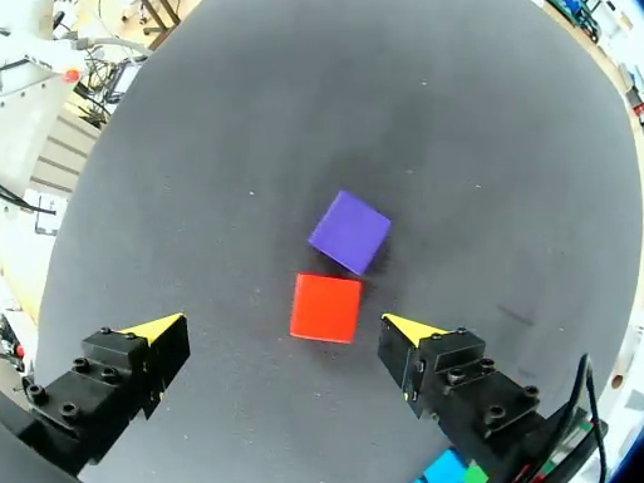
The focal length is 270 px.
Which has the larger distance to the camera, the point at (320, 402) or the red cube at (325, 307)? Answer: the point at (320, 402)
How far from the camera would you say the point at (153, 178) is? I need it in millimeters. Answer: 151 millimeters
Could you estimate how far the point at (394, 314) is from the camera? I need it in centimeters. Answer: 14.7 centimeters
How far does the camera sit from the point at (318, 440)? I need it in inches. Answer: 5.6 inches
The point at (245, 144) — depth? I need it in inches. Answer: 6.0 inches
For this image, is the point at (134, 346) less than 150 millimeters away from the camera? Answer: yep
